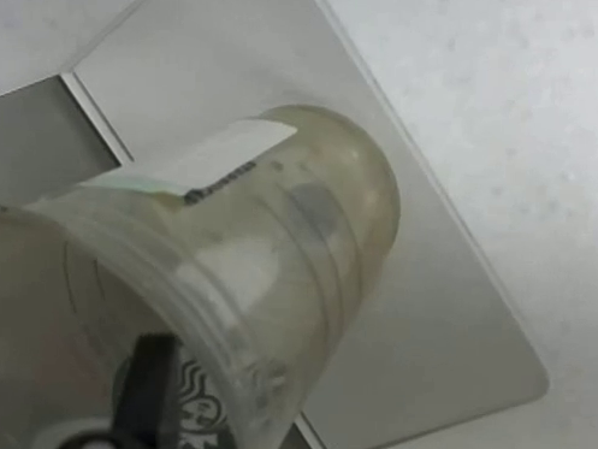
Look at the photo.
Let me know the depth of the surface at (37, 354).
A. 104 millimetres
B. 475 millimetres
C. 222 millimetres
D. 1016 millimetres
C. 222 millimetres
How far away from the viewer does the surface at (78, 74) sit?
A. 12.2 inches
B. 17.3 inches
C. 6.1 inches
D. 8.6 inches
A. 12.2 inches
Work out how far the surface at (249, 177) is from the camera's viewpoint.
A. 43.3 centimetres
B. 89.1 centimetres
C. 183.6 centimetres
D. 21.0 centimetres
D. 21.0 centimetres
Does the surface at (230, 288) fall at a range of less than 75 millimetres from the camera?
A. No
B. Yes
A. No
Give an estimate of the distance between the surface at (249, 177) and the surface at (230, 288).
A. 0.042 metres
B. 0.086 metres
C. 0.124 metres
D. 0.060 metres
A. 0.042 metres
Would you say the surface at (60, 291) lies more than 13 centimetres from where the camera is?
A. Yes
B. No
A. Yes
